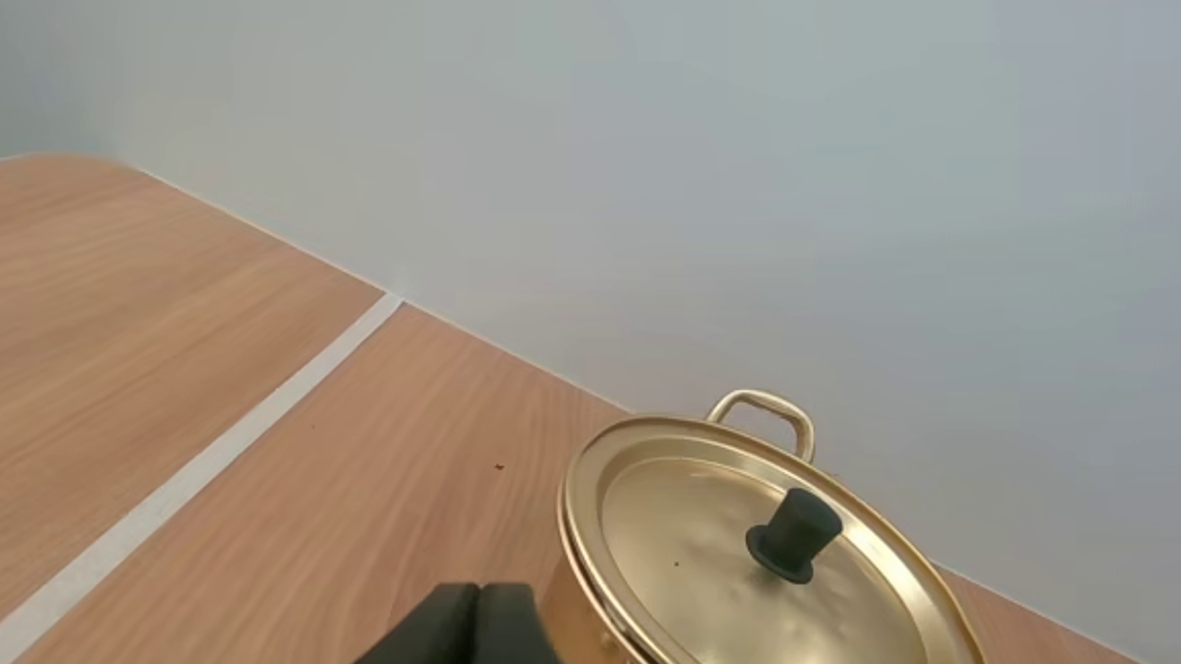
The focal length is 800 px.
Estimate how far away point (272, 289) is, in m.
0.440
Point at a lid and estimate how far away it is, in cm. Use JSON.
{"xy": [742, 573], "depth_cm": 27.0}
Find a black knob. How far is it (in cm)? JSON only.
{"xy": [806, 524], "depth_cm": 27.0}
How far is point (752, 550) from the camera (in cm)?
28.0
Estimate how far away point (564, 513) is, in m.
0.266
